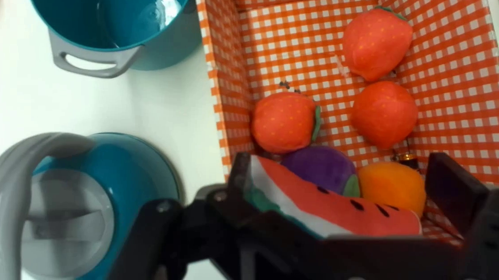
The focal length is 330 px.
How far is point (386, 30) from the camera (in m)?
0.244
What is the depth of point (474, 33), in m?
0.209
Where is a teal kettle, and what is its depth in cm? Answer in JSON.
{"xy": [74, 183], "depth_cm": 21.4}
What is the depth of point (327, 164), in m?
0.227
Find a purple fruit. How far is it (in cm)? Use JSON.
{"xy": [317, 163], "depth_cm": 22.9}
